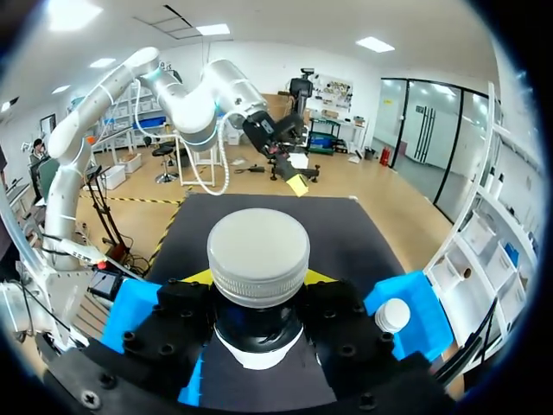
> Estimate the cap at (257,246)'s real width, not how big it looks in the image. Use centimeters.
~4.2 centimeters
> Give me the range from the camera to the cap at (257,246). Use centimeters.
~7.5 centimeters
